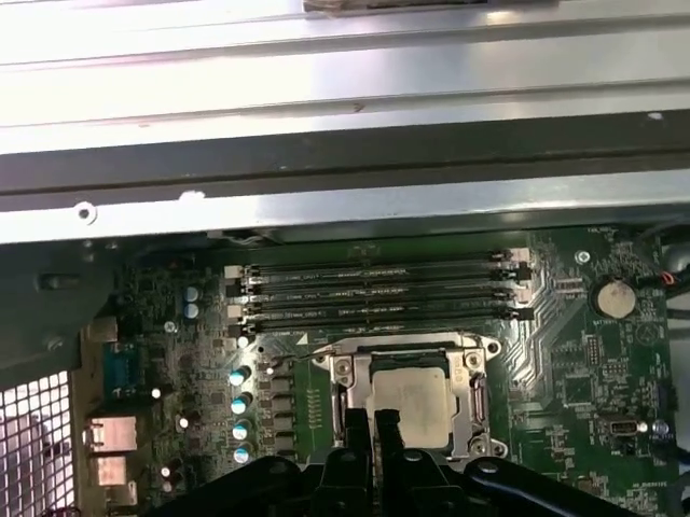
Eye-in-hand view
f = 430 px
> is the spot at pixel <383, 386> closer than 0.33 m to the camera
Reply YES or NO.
YES
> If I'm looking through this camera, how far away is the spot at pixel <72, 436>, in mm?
Close to 200 mm.
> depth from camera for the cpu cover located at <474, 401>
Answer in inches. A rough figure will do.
Somewhere near 9 in.
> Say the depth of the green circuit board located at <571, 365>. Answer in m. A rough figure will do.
Depth: 0.23 m.
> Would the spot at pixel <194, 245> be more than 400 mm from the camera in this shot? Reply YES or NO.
NO
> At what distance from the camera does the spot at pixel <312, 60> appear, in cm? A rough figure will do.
About 26 cm.
